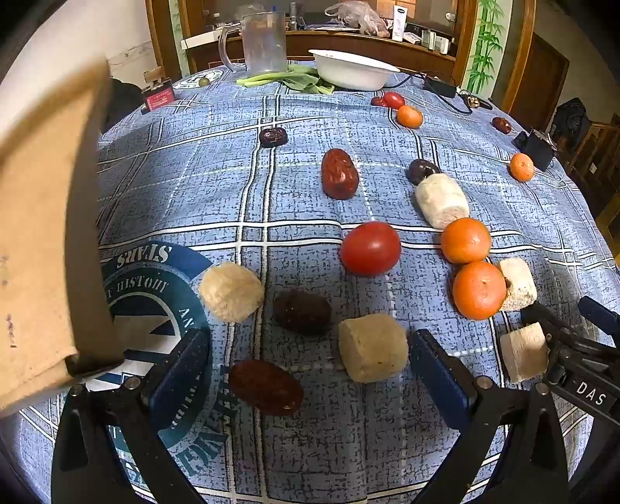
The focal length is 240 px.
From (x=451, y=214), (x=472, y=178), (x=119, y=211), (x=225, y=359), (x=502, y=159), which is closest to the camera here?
(x=225, y=359)

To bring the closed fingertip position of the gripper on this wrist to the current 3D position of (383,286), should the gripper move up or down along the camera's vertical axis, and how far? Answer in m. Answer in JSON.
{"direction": "up", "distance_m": 0.021}

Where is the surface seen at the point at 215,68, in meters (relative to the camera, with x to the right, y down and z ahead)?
(-0.243, -0.499, 0.432)

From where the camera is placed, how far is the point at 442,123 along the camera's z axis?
0.250 meters

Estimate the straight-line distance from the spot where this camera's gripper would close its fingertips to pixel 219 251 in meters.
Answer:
0.068

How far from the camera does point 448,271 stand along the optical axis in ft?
0.433

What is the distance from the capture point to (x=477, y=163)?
184 mm

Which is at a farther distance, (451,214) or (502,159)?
(502,159)

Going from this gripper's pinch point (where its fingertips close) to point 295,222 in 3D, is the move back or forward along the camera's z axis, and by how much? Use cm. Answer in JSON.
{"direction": "forward", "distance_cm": 1.9}

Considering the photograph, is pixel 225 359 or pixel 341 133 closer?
pixel 225 359

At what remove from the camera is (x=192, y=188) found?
0.173 meters

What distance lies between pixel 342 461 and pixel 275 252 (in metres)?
0.117

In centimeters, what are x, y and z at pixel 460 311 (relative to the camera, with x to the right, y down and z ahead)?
(8.4, 2.8, 11.1)

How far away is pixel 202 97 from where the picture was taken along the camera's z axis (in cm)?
30.6

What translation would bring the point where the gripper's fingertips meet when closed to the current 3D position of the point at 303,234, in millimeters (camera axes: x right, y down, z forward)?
(-3, -51, 14)

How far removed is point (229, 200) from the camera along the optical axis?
162mm

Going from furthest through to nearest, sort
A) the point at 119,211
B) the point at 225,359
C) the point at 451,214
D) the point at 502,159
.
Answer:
1. the point at 502,159
2. the point at 119,211
3. the point at 451,214
4. the point at 225,359

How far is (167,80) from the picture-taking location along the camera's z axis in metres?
0.267

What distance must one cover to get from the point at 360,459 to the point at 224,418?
6.5 centimetres

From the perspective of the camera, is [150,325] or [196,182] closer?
[150,325]

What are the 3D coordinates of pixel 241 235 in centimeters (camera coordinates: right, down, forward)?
(-4.2, -1.6, 14.4)

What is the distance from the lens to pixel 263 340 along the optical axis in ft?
0.363

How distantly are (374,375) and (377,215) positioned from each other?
0.106 metres

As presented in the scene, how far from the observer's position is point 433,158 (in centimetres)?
19.7

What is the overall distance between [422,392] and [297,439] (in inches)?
2.49

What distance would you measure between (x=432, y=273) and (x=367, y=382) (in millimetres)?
79

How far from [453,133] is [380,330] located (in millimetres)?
303
